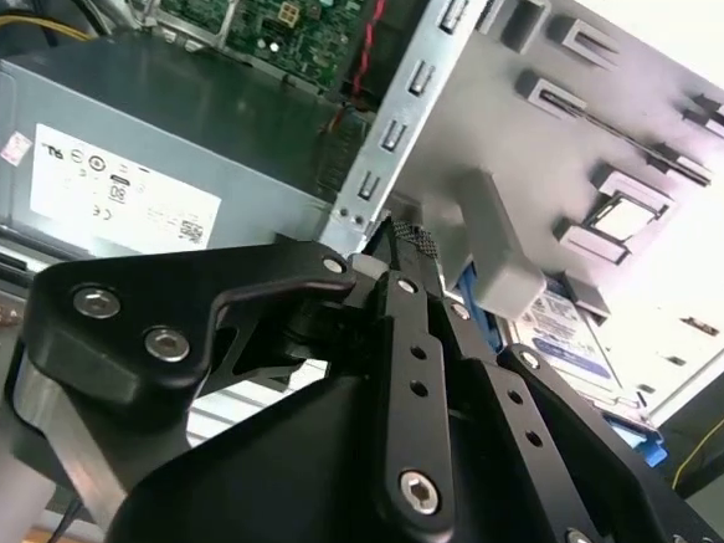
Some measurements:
**The surface at [504, 523] or the surface at [571, 77], which one's closer?
A) the surface at [504, 523]
B) the surface at [571, 77]**
A

**The surface at [108, 47] vs the surface at [97, 118], which is nearer the lens?
A) the surface at [97, 118]
B) the surface at [108, 47]**
A

**Which is nearer to us in this shot, the surface at [196, 328] or the surface at [49, 158]?
A) the surface at [49, 158]
B) the surface at [196, 328]**
B

**Report the depth value at the surface at [463, 257].
A) 7.7 centimetres
B) 35.7 centimetres
C) 3.5 centimetres
D) 16.5 centimetres**
B

**Not the pixel distance, the real one: how far is the surface at [108, 47] from the surface at [49, 158]?
A) 5.0 centimetres
B) 7.2 centimetres**
B

**how far apart the surface at [196, 328] and the surface at [97, 118]
A) 5.6 centimetres
B) 8.0 centimetres
C) 11.3 centimetres
D) 16.0 centimetres**
D

